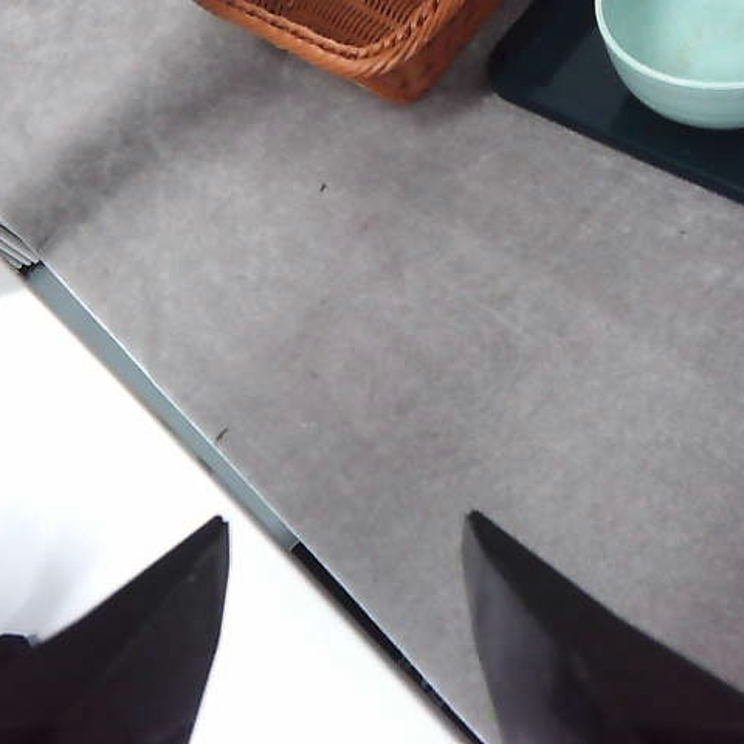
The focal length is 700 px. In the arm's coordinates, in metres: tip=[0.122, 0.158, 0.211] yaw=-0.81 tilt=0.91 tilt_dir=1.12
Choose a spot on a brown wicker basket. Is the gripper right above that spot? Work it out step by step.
Brown wicker basket: at (389, 45)
Spot straight below the gripper: (536, 643)
Gap right in the image ≈ -0.028 m
Gap up in the image ≈ 0.272 m
Image right, in the arm's axes = (cos(yaw), sin(yaw)) = (cos(-0.81), sin(-0.81)) = (0.689, -0.724)
Image up, in the arm's axes = (-sin(yaw), cos(yaw)) = (0.724, 0.689)
Move = gap right × image right + gap up × image up = -0.028 × (0.689, -0.724) + 0.272 × (0.724, 0.689) = (0.178, 0.208) m
Goal = tip + move = (0.122, 0.158) + (0.178, 0.208) = (0.300, 0.366) m
Length of the move = √(0.178² + 0.208²) = 0.274 m
Lined up (within 0.02 m)? 0.274 ≥ 0.02, so no
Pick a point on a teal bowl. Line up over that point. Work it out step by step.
Teal bowl: at (710, 62)
Spot straight below the gripper: (536, 643)
Gap right in the image ≈ 0.117 m
Gap up in the image ≈ 0.265 m
Image right, in the arm's axes = (cos(yaw), sin(yaw)) = (cos(-0.81), sin(-0.81)) = (0.689, -0.724)
Image up, in the arm's axes = (-sin(yaw), cos(yaw)) = (0.724, 0.689)
Move = gap right × image right + gap up × image up = 0.117 × (0.689, -0.724) + 0.265 × (0.724, 0.689) = (0.272, 0.098) m
Goal = tip + move = (0.122, 0.158) + (0.272, 0.098) = (0.394, 0.256) m
Length of the move = √(0.272² + 0.098²) = 0.289 m
Lined up before moving (within 0.02 m)? 0.289 ≥ 0.02, so no
